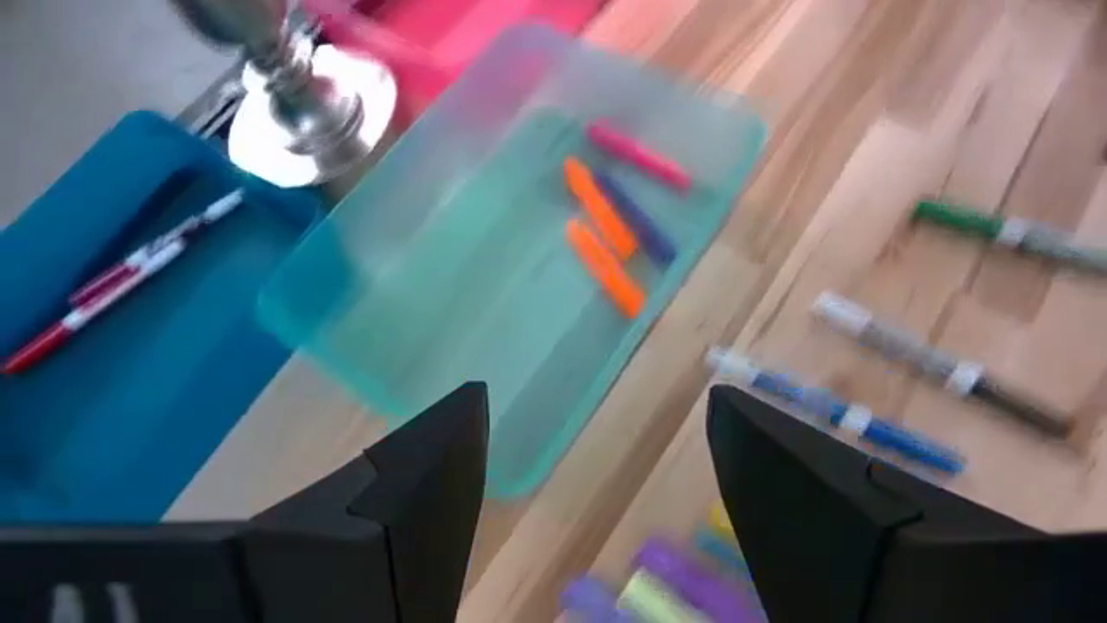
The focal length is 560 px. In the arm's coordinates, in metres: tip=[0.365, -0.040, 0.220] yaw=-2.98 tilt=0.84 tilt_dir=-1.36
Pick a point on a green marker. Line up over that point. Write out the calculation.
Green marker: pixel (1021, 234)
Where the gripper would land: (599, 541)
Gap right in the picture ≈ 0.254 m
Gap up in the picture ≈ 0.163 m
Picture right, in the arm's axes = (cos(yaw), sin(yaw)) = (cos(-2.98), sin(-2.98)) = (-0.987, -0.161)
Picture up, in the arm's axes = (-sin(yaw), cos(yaw)) = (0.161, -0.987)
Move = gap right · picture right + gap up · picture up = 0.254 · (-0.987, -0.161) + 0.163 · (0.161, -0.987) = (-0.224, -0.202) m
Goal = tip + move = (0.365, -0.040) + (-0.224, -0.202) = (0.141, -0.242) m
Length of the move = √((-0.224)² + (-0.202)²) = 0.302 m
Lined up before moving (within 0.02 m)? 0.302 ≥ 0.02, so no
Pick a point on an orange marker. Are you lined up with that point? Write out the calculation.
Orange marker: pixel (597, 258)
Where the gripper would land: (599, 541)
Gap right in the picture ≈ 0.005 m
Gap up in the picture ≈ 0.164 m
Picture right, in the arm's axes = (cos(yaw), sin(yaw)) = (cos(-2.98), sin(-2.98)) = (-0.987, -0.161)
Picture up, in the arm's axes = (-sin(yaw), cos(yaw)) = (0.161, -0.987)
Move = gap right · picture right + gap up · picture up = 0.005 · (-0.987, -0.161) + 0.164 · (0.161, -0.987) = (0.021, -0.163) m
Goal = tip + move = (0.365, -0.040) + (0.021, -0.163) = (0.386, -0.203) m
Length of the move = √(0.021² + (-0.163)²) = 0.164 m
Lined up (within 0.02 m)? 0.164 ≥ 0.02, so no
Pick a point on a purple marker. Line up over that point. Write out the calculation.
Purple marker: pixel (704, 590)
Where the gripper would land: (599, 541)
Gap right in the picture ≈ 0.050 m
Gap up in the picture ≈ -0.024 m
Picture right, in the arm's axes = (cos(yaw), sin(yaw)) = (cos(-2.98), sin(-2.98)) = (-0.987, -0.161)
Picture up, in the arm's axes = (-sin(yaw), cos(yaw)) = (0.161, -0.987)
Move = gap right · picture right + gap up · picture up = 0.050 · (-0.987, -0.161) + (-0.024) · (0.161, -0.987) = (-0.053, 0.016) m
Goal = tip + move = (0.365, -0.040) + (-0.053, 0.016) = (0.312, -0.024) m
Length of the move = √((-0.053)² + 0.016²) = 0.055 m
Lined up before moving (within 0.02 m)? 0.055 ≥ 0.02, so no
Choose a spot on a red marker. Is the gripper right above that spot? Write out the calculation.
Red marker: pixel (52, 338)
Where the gripper would land: (599, 541)
Gap right in the picture ≈ -0.369 m
Gap up in the picture ≈ 0.131 m
Picture right, in the arm's axes = (cos(yaw), sin(yaw)) = (cos(-2.98), sin(-2.98)) = (-0.987, -0.161)
Picture up, in the arm's axes = (-sin(yaw), cos(yaw)) = (0.161, -0.987)
Move = gap right · picture right + gap up · picture up = -0.369 · (-0.987, -0.161) + 0.131 · (0.161, -0.987) = (0.385, -0.070) m
Goal = tip + move = (0.365, -0.040) + (0.385, -0.070) = (0.750, -0.110) m
Length of the move = √(0.385² + (-0.070)²) = 0.391 m
Lined up (within 0.02 m)? 0.391 ≥ 0.02, so no
